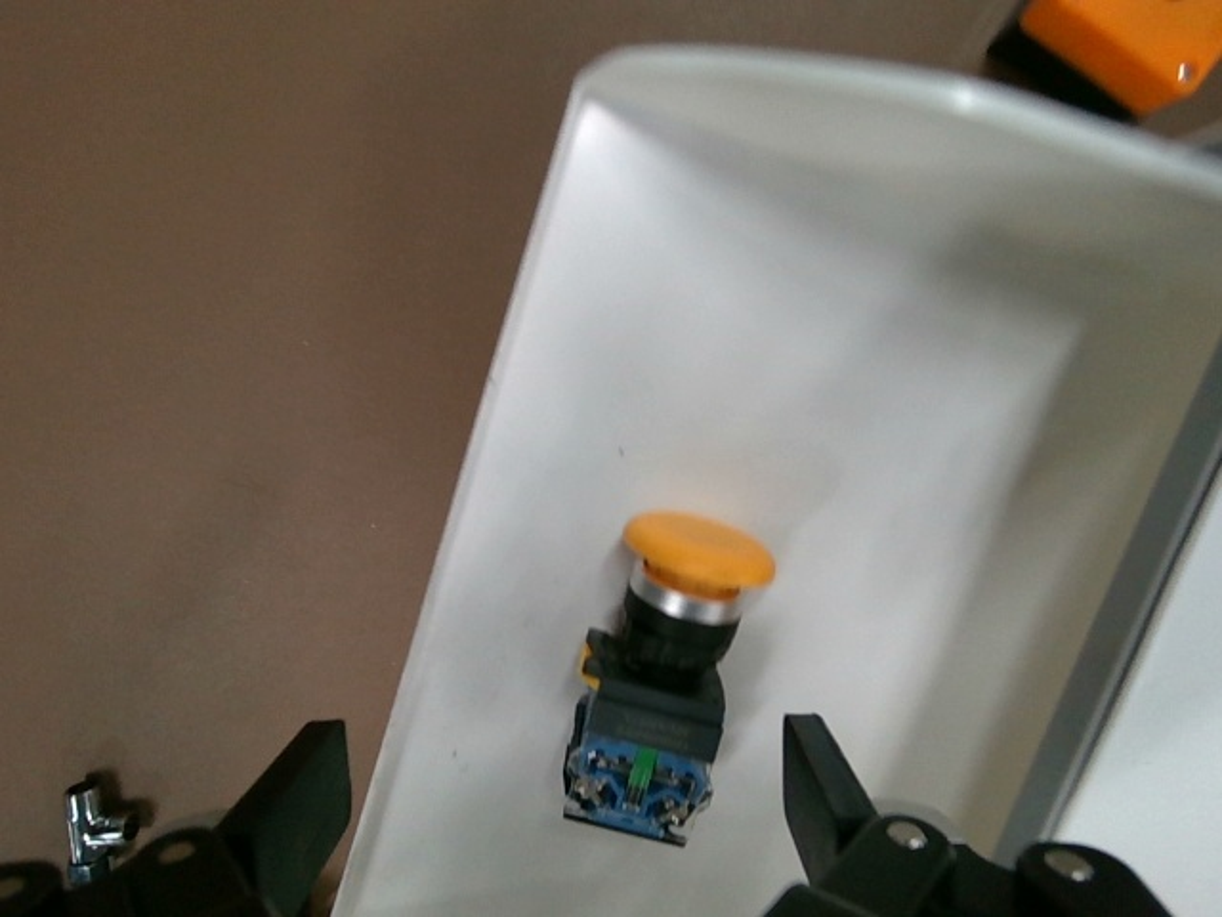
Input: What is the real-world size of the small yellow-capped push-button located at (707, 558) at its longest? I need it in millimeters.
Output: About 40 millimetres.
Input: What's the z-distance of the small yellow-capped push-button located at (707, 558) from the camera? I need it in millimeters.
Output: About 191 millimetres.
